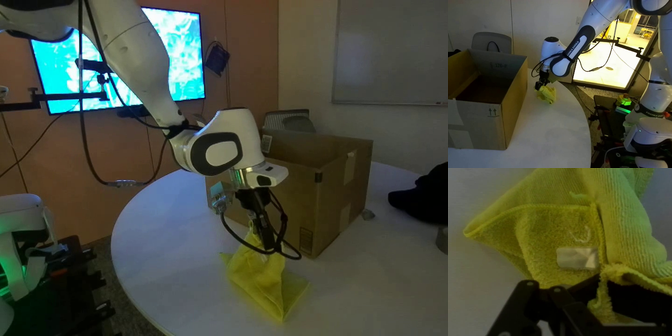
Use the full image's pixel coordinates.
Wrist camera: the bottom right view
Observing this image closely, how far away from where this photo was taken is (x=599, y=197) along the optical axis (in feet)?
0.490

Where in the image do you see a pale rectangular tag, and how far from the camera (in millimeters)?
(577, 258), 180 millimeters

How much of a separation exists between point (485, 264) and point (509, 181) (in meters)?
0.121

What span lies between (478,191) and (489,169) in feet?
0.091

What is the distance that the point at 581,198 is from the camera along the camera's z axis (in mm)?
174

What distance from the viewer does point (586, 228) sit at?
0.177 m

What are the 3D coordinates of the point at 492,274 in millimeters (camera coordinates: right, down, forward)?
(-93, 31, 284)

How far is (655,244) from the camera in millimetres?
122

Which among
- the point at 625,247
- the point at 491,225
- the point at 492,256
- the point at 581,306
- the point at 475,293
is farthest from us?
the point at 475,293

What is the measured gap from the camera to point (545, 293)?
12.0 centimetres

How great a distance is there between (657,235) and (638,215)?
11.3 centimetres

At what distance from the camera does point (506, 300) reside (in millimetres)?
309

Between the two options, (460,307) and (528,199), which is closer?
(528,199)

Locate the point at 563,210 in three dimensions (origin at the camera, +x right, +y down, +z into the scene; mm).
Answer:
(3, -37, 181)

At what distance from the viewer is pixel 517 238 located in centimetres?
20.2

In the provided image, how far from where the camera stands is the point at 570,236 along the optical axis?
0.603ft

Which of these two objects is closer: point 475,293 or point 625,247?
point 625,247

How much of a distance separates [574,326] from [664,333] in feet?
0.120
